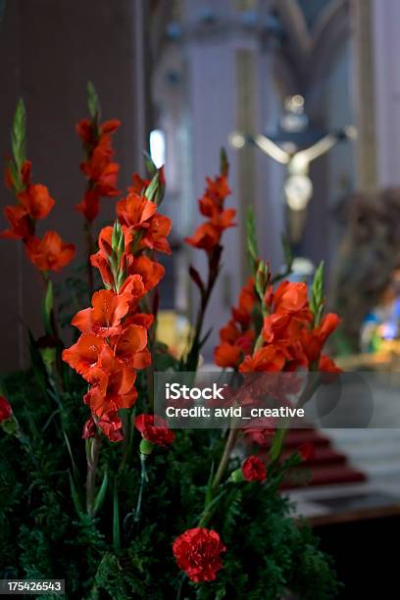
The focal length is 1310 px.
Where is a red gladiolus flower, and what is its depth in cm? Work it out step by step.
Location: (97, 165)
Edges: (90, 222), (96, 123)
Span in the image = sqrt((96 - 90)**2 + (222 - 123)**2) = 99 px
Physical span ~ 15.0 cm
Distance from the camera = focal length * physical span / span in the image = 1310 * 15.0 / 99 = 198.5 cm
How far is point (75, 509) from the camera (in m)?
1.770
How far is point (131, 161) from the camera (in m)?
2.514
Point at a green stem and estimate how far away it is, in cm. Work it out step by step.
Location: (92, 472)
Edges: (88, 514), (96, 435)
Span in the image = sqrt((96 - 88)**2 + (514 - 435)**2) = 79 px
Physical span ~ 10.1 cm
Distance from the camera = focal length * physical span / span in the image = 1310 * 10.1 / 79 = 167.5 cm
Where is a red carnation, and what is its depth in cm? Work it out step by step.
Location: (199, 554)
Edges: (191, 529), (207, 580)
Span in the image = sqrt((207 - 191)**2 + (580 - 529)**2) = 53 px
Physical span ~ 6.8 cm
Distance from the camera = focal length * physical span / span in the image = 1310 * 6.8 / 53 = 168.1 cm
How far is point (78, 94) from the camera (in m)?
2.502
